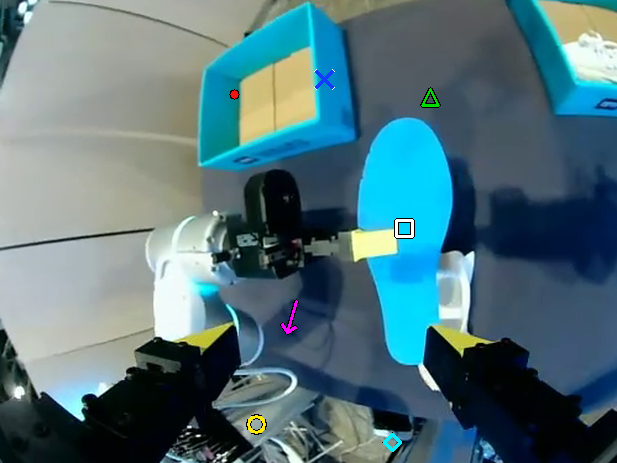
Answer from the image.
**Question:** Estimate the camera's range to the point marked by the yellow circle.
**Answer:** About 105.0 cm from the camera.

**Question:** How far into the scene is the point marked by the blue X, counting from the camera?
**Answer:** Somewhere near 40.9 cm.

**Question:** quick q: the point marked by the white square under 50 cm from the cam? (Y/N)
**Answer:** Y.

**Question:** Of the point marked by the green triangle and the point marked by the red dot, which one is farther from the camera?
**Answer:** My answer is the point marked by the red dot.

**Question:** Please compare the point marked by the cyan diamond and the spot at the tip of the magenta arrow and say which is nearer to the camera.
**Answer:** The spot at the tip of the magenta arrow is closest.

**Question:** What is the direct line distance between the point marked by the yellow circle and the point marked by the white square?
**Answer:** Roughly 133.9 cm in a straight line.

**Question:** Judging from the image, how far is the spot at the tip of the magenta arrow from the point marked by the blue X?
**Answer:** I'd say 61.5 cm.

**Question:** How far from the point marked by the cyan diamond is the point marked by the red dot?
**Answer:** Around 216.1 cm, point to point.

